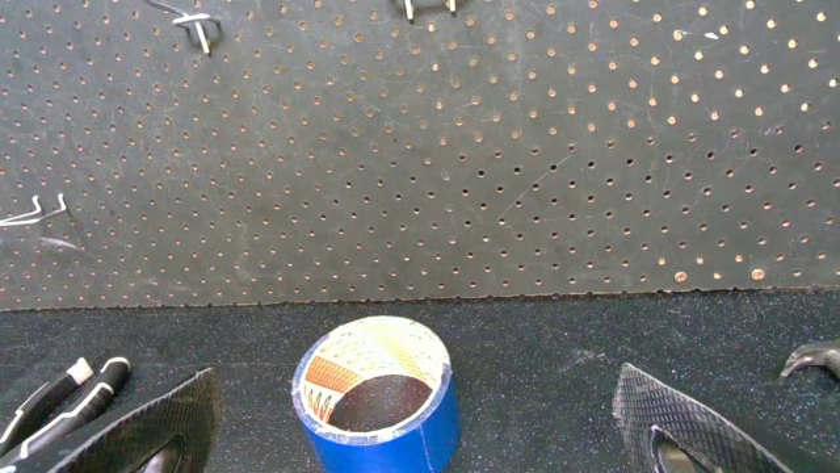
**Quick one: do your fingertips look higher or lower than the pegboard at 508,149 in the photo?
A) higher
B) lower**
B

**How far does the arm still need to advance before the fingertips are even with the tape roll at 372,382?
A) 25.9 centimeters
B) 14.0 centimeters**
B

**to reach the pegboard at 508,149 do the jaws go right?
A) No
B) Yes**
B

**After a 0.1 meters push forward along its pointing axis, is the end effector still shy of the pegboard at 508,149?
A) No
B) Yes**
B

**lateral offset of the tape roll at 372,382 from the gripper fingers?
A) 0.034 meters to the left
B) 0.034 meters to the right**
A

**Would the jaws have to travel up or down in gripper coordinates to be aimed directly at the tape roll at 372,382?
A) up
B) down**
B

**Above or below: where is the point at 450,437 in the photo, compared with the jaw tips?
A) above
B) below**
B

